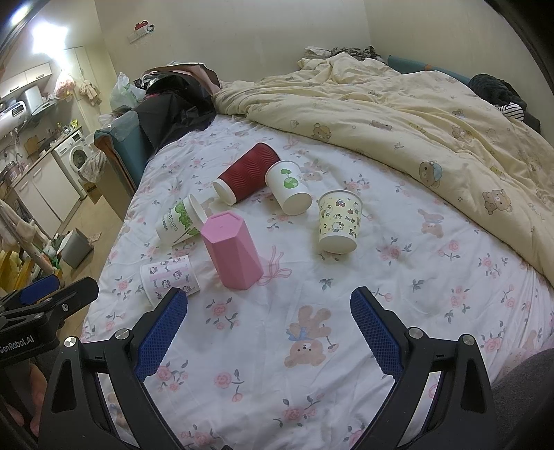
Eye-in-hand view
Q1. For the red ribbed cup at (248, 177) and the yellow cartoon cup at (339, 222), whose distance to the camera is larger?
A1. The red ribbed cup is the farther one.

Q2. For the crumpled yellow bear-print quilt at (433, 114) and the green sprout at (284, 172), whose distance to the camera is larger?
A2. The crumpled yellow bear-print quilt is the farther one.

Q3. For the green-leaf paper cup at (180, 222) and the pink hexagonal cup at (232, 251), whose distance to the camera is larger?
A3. The green-leaf paper cup is the farther one.

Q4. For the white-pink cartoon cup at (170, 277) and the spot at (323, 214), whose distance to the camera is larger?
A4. The spot at (323, 214) is the farther one.

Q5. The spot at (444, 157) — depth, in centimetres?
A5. I'd estimate 29.6cm.

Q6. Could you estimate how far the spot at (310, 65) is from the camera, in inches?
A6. 39.3in or so.

